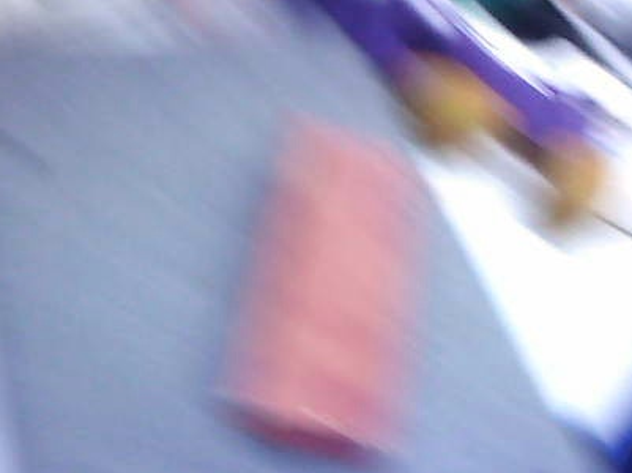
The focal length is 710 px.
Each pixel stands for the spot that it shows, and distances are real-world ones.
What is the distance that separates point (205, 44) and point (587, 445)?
1.072 ft

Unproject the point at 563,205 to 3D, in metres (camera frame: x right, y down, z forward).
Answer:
(0.162, -0.020, 0.467)

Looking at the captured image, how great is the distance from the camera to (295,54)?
0.481 m

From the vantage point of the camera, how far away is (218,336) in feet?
1.144

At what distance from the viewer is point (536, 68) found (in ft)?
1.760

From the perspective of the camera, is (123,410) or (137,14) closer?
(123,410)

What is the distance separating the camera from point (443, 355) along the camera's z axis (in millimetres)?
371

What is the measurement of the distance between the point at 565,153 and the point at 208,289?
274 millimetres

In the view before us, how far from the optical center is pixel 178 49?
0.455 metres

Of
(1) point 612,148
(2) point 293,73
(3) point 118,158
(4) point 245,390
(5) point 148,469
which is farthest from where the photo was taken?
(1) point 612,148

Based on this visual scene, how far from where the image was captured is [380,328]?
12.93 inches

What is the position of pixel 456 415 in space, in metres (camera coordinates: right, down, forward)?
(0.070, 0.089, 0.352)

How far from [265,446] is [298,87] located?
0.774ft

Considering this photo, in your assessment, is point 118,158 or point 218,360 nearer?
point 218,360

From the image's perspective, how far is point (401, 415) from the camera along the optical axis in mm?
345

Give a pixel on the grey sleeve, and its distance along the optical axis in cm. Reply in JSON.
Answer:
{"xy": [126, 393], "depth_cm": 32.2}

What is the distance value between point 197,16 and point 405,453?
32.0 centimetres

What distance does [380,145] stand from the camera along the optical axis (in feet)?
1.483

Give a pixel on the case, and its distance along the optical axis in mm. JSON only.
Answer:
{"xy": [323, 292], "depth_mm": 333}
